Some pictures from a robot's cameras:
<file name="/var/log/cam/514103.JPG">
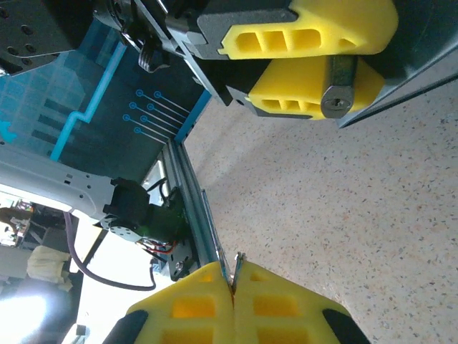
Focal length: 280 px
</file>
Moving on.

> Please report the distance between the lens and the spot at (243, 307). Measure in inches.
2.5 in
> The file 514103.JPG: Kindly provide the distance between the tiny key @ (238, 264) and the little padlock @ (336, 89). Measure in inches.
3.2 in
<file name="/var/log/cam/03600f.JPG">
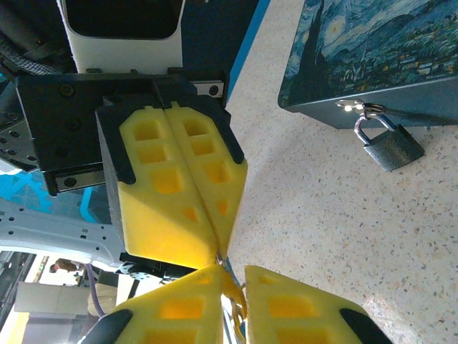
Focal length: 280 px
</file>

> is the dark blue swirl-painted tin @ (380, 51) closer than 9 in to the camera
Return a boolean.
True
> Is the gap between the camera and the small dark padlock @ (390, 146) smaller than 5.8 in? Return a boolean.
False
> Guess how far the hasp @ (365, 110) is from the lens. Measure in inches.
8.1 in
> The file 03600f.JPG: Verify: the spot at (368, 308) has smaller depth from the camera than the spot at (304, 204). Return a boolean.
True
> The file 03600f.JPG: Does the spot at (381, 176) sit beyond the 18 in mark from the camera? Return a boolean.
False
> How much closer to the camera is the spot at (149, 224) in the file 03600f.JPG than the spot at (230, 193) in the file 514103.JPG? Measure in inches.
13.9 in
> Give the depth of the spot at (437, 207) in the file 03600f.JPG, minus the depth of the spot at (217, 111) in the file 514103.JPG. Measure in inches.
-16.0 in
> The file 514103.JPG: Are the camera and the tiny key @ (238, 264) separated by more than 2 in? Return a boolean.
True
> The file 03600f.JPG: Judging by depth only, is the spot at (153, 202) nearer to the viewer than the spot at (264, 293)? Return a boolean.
False
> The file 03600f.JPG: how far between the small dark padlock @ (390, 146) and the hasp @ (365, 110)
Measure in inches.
1.3 in
